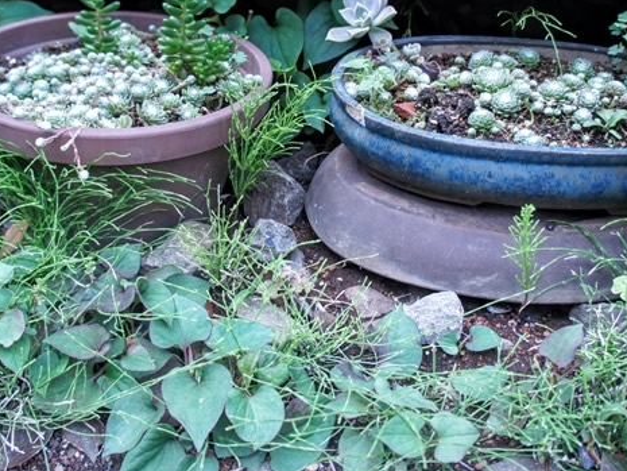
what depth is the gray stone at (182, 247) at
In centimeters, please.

114.8 centimeters

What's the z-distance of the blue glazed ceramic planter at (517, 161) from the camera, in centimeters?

109.7 centimeters

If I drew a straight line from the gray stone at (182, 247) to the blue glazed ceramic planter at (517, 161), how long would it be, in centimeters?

29.3 centimeters

